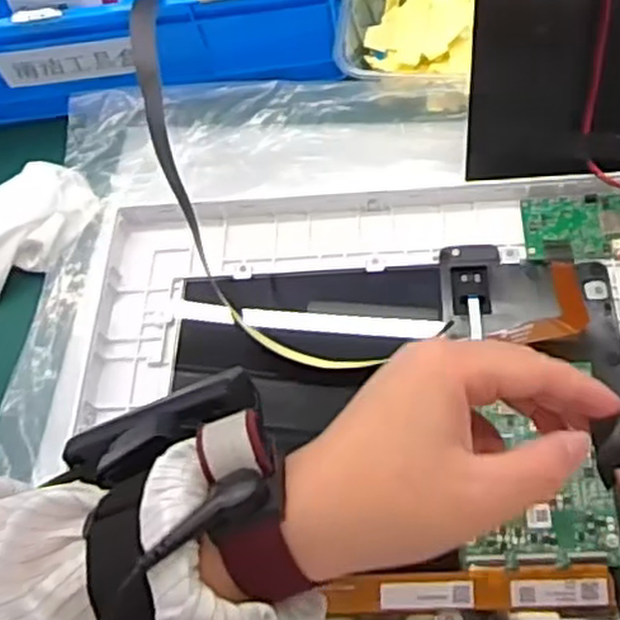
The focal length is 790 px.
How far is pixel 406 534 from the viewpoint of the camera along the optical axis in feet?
0.788

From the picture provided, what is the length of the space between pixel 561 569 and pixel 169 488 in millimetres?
187

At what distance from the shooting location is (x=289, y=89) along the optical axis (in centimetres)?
47.7

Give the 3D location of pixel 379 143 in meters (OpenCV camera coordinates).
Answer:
(0.043, -0.103, 0.481)

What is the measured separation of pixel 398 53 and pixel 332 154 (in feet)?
0.303

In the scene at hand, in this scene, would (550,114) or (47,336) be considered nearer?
(550,114)

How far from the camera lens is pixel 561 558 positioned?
1.133 feet

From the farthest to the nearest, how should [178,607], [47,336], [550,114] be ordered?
[47,336] → [550,114] → [178,607]

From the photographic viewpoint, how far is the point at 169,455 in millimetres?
266

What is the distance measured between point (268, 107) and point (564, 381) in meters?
0.286

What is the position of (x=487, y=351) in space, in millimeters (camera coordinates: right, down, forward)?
(58, 14, 255)

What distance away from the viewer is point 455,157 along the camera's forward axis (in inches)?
18.16

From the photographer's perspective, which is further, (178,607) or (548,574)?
(548,574)

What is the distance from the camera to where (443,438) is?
0.242m

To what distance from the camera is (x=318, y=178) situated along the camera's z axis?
18.70 inches

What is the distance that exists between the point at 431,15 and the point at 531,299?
22.5cm

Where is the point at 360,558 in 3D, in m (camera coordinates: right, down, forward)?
(0.016, 0.073, 0.241)

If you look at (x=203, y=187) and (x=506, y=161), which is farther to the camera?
(x=203, y=187)

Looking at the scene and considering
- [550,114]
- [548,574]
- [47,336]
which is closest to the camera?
[548,574]

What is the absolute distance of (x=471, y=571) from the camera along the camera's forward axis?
350 mm

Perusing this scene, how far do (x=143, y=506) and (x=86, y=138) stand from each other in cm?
31.7

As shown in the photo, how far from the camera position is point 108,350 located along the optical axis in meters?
0.442

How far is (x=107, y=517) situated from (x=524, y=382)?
142 millimetres
